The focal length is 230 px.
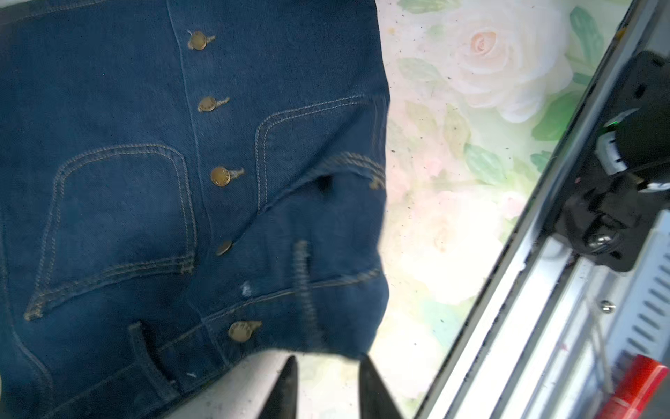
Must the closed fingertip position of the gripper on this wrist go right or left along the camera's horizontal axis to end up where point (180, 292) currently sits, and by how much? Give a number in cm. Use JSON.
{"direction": "left", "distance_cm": 11.1}

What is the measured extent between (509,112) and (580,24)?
4.98 inches

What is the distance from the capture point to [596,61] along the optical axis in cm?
23.8

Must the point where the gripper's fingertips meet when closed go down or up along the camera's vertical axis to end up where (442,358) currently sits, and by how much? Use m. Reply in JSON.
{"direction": "down", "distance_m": 0.060}

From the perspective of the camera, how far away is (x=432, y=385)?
19.4 centimetres

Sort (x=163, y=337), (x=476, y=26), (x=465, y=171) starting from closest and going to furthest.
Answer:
(x=163, y=337) < (x=465, y=171) < (x=476, y=26)

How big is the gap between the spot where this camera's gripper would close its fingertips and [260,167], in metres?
0.144

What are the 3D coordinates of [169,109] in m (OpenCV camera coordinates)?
(-0.146, -0.092, 0.214)

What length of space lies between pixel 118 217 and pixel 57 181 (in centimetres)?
7.1

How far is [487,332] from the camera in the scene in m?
0.199

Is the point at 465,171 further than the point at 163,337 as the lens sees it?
Yes

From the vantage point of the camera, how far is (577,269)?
0.668 feet

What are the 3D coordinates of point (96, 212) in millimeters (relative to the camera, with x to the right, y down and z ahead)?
(-190, -4, 190)

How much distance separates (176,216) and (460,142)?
260 millimetres

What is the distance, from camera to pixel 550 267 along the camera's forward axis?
20.7 cm

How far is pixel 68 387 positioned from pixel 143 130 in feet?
0.637

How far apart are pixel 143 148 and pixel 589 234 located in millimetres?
383

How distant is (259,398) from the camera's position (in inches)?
7.51

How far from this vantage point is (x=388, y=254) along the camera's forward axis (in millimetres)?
211

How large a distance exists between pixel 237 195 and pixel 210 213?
0.025m

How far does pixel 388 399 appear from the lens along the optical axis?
0.069 meters

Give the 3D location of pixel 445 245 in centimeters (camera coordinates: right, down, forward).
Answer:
(10.4, 2.4, 21.1)

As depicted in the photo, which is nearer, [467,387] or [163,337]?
[163,337]

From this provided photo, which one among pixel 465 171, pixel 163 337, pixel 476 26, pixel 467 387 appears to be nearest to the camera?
pixel 163 337

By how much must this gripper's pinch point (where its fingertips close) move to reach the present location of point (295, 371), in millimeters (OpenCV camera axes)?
(-12, 0, -12)

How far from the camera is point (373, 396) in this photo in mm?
69

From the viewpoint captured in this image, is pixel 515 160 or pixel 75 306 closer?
pixel 75 306
